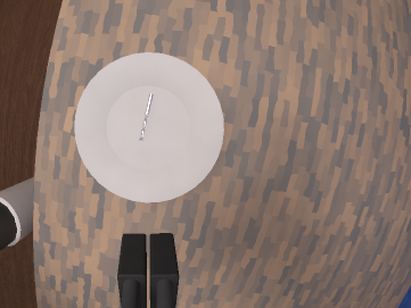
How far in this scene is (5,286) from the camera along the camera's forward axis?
1136 millimetres

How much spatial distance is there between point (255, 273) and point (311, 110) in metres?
0.246

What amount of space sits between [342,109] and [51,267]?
19.94 inches

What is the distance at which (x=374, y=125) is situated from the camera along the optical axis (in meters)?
0.338

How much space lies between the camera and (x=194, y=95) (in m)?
0.299

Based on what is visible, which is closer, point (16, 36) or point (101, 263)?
point (101, 263)

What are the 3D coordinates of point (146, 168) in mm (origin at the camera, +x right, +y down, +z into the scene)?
(-74, 19, 313)

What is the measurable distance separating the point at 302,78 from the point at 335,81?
5.5 centimetres

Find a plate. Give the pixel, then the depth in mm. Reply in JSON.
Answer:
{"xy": [169, 128], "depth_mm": 309}

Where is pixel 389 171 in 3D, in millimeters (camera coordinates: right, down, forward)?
(313, 29, 352)

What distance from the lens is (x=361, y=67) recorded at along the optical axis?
324mm

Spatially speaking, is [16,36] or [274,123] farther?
[16,36]

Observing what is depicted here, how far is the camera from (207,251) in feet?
1.120

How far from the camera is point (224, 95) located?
1.027ft

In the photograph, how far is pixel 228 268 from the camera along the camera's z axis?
349mm

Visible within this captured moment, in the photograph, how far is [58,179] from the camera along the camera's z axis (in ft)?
1.015

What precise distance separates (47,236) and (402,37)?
67.6cm
